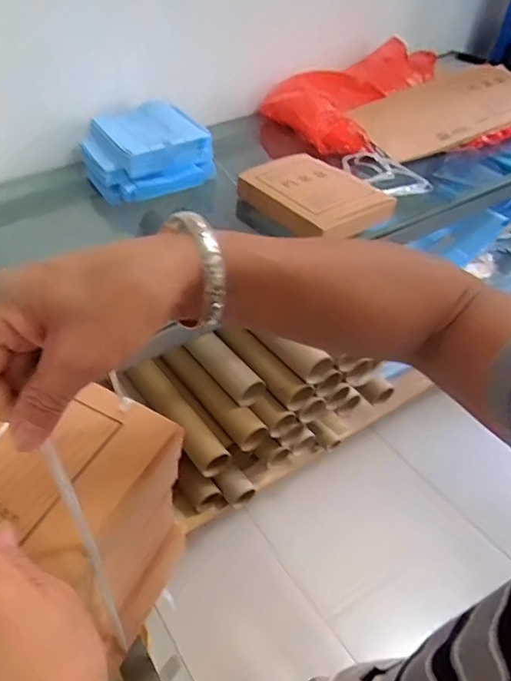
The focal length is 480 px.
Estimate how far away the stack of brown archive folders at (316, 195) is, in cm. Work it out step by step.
Edges: (246, 170), (372, 227)
True span ≈ 32.8 cm
Apparent span = √((372 - 246)² + (227 - 170)²) = 138 px
Depth = focal length × true span / apparent span = 480 × 32.8 / 138 = 114.1 cm
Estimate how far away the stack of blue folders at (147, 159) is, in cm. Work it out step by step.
Edges: (86, 171), (212, 137)
True span ≈ 35.6 cm
Apparent span = √((212 - 86)² + (171 - 137)²) = 131 px
Depth = focal length × true span / apparent span = 480 × 35.6 / 131 = 130.4 cm
